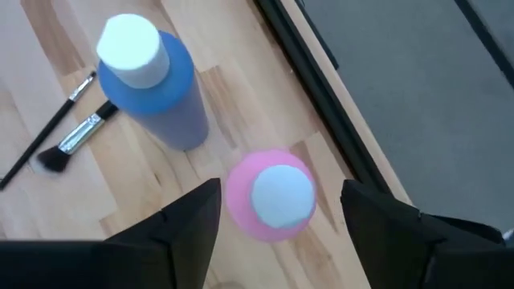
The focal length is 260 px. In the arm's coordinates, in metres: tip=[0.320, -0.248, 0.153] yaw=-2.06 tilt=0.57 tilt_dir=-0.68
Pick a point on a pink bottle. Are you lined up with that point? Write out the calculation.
Pink bottle: at (269, 195)
Spot straight below the gripper: (281, 190)
Error right in the image ~ -0.004 m
Error up in the image ~ -0.002 m
Image right, in the arm's axes = (cos(yaw), sin(yaw)) = (cos(-2.06), sin(-2.06)) = (-0.470, -0.883)
Image up, in the arm's axes = (-sin(yaw), cos(yaw)) = (0.883, -0.470)
Move = error right * image right + error up * image up = -0.004 * (-0.470, -0.883) + (-0.002) * (0.883, -0.470) = (0.000, 0.004) m
Goal = tip + move = (0.320, -0.248) + (0.000, 0.004) = (0.320, -0.244) m
Length of the move = sqrt(0.000**2 + 0.004**2) = 0.004 m
Lined up (within 0.02 m)? 0.004 < 0.02, so yes
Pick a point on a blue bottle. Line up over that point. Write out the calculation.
Blue bottle: at (157, 80)
Spot straight below the gripper: (281, 190)
Error right in the image ~ -0.058 m
Error up in the image ~ 0.054 m
Image right, in the arm's axes = (cos(yaw), sin(yaw)) = (cos(-2.06), sin(-2.06)) = (-0.470, -0.883)
Image up, in the arm's axes = (-sin(yaw), cos(yaw)) = (0.883, -0.470)
Move = error right * image right + error up * image up = -0.058 * (-0.470, -0.883) + 0.054 * (0.883, -0.470) = (0.075, 0.026) m
Goal = tip + move = (0.320, -0.248) + (0.075, 0.026) = (0.395, -0.222) m
Length of the move = sqrt(0.075**2 + 0.026**2) = 0.079 m
Already lined up (within 0.02 m)? 0.079 >= 0.02, so no
